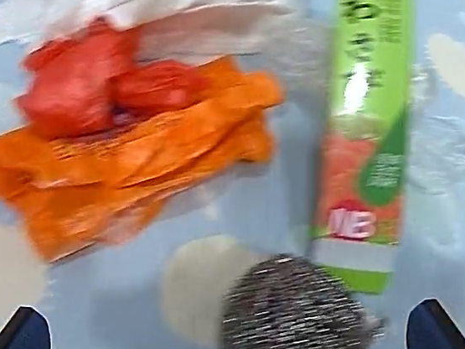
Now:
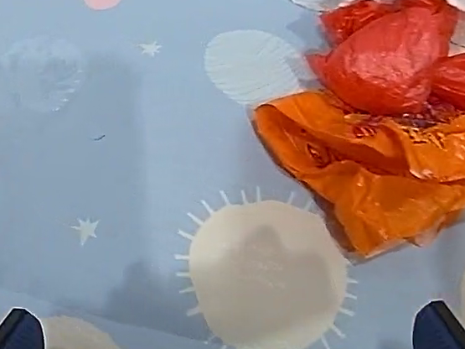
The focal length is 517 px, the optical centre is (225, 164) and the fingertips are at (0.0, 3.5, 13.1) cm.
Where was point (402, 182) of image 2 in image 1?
[76, 193]
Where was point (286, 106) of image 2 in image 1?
out of view
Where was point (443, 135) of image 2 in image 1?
[116, 145]
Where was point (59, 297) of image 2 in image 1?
out of view
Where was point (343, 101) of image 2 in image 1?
[46, 130]
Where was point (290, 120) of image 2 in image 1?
out of view
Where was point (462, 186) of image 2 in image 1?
[147, 187]
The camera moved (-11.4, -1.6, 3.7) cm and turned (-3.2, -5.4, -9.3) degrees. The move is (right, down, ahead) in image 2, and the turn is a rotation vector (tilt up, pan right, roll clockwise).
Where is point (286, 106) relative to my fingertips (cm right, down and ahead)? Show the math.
Match in image 1: out of view, so can't triangulate
Estimated depth ≈ 21.0 cm
Right of the camera = (x - centre x) × depth / focal length = (286 - 225) × 21.0 / 517 = 2.5 cm
Down from the camera = (y - centre y) × depth / focal length = (106 - 164) × 21.0 / 517 = -2.4 cm
Offset = (right, down, depth) - fingertips = (2.5, -2.4, 21.0) - (0.0, 3.5, 13.1) = (2.5, -5.9, 7.9) cm
Between the fingers? no
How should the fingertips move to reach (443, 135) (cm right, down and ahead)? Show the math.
Match in image 1: (116, 145)
Lens distortion: large, but it has little effect on this depth
Without the rotation = (116, 145) rotated by (3.2, 5.4, 9.3) degrees = (172, 103)
Shift in x = 172 - 443 = -271 px
Pixels from centre = 172 - 225 = -53 px
Depth = (focal length × move right - pixels from centre × move ahead) / shift = (517 × (-11.4) - (-53) × 3.7) / (-271) = (-5893.8 - (-196.1)) / (-271) = -5697.7 / (-271) = 21.0 cm
Right of the camera ≈ 9.5 cm
Down from the camera ≈ -1.3 cm
Offset = (right, down, depth) - fingertips = (9.5, -1.3, 21.0) - (0.0, 3.5, 13.1) = (9.5, -4.8, 7.9) cm
Between the fingers? no
